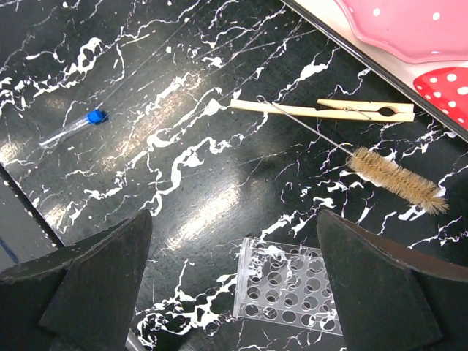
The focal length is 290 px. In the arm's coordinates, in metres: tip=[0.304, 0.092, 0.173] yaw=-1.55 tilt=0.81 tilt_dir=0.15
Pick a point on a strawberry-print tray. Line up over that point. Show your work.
Strawberry-print tray: pixel (436, 84)
Spot straight below the gripper: (255, 185)
Offset right in the picture ≈ 0.174 m
Offset up in the picture ≈ 0.097 m
Picture right, in the arm's axes = (cos(yaw), sin(yaw)) = (cos(-1.55), sin(-1.55)) = (0.021, -1.000)
Picture up, in the arm's axes = (-sin(yaw), cos(yaw)) = (1.000, 0.021)
Move = offset right × picture right + offset up × picture up = 0.174 × (0.021, -1.000) + 0.097 × (1.000, 0.021) = (0.101, -0.172) m
Target = tip + move = (0.304, 0.092) + (0.101, -0.172) = (0.405, -0.080) m
Length of the move = √(0.101² + (-0.172)²) = 0.199 m
Lined up to begin with (within 0.02 m)? 0.199 ≥ 0.02, so no
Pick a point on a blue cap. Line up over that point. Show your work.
Blue cap: pixel (95, 117)
Spot straight below the gripper: (255, 185)
Offset right in the picture ≈ -0.179 m
Offset up in the picture ≈ 0.078 m
Picture right, in the arm's axes = (cos(yaw), sin(yaw)) = (cos(-1.55), sin(-1.55)) = (0.021, -1.000)
Picture up, in the arm's axes = (-sin(yaw), cos(yaw)) = (1.000, 0.021)
Move = offset right × picture right + offset up × picture up = -0.179 × (0.021, -1.000) + 0.078 × (1.000, 0.021) = (0.074, 0.181) m
Target = tip + move = (0.304, 0.092) + (0.074, 0.181) = (0.378, 0.273) m
Length of the move = √(0.074² + 0.181²) = 0.196 m
Lined up to begin with (within 0.02 m)? 0.196 ≥ 0.02, so no
